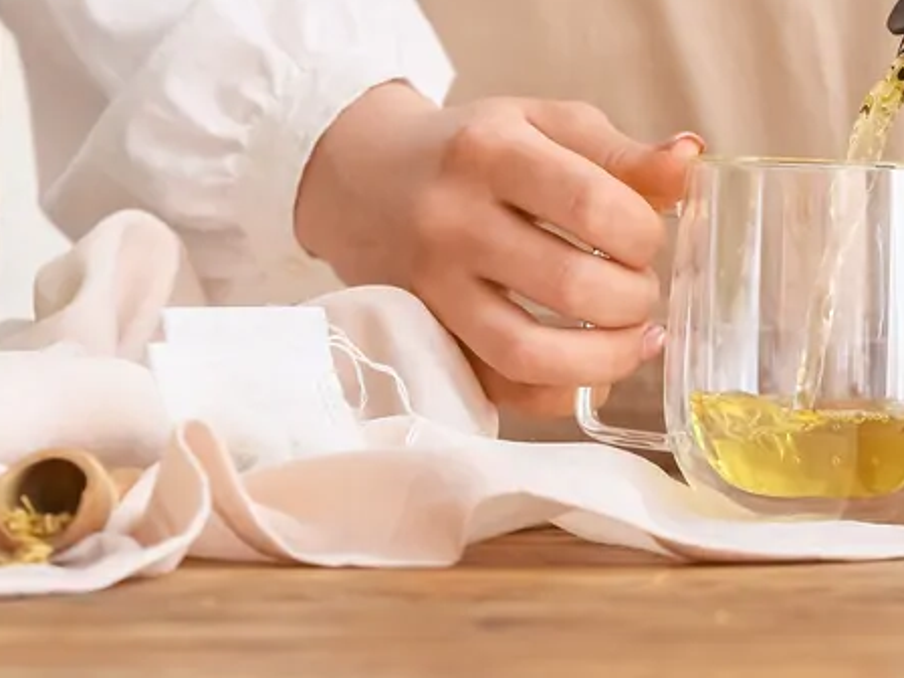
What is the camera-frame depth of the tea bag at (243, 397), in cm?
124.2
